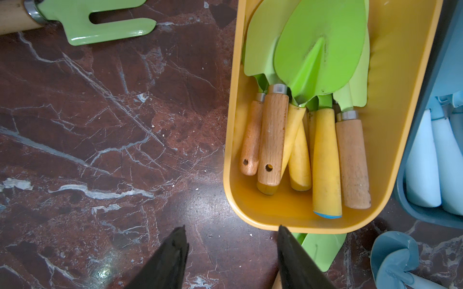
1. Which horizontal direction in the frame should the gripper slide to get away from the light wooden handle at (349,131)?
Left.
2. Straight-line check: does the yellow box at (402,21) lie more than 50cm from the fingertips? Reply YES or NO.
NO.
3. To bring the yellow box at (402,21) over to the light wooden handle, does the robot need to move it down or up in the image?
Down.
